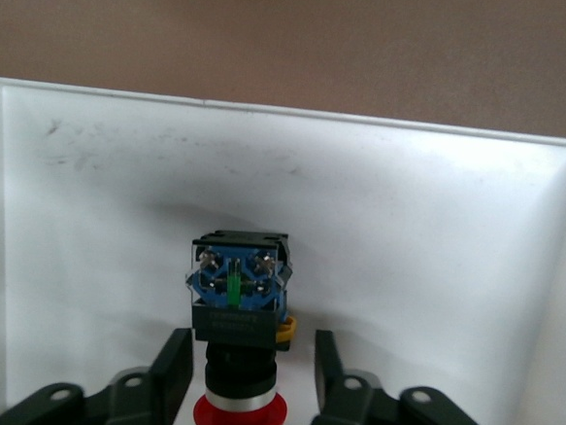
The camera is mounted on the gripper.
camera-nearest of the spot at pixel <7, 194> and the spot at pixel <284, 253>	The spot at pixel <284, 253>.
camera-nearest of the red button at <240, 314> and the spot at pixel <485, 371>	The red button at <240, 314>.
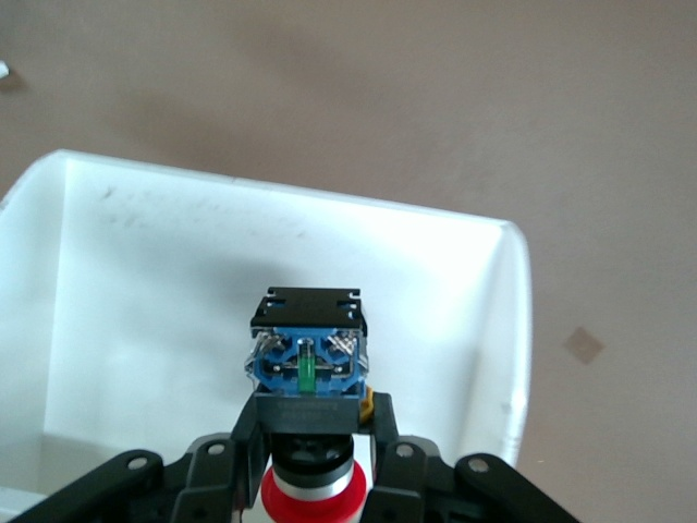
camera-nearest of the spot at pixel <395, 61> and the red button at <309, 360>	The red button at <309, 360>.
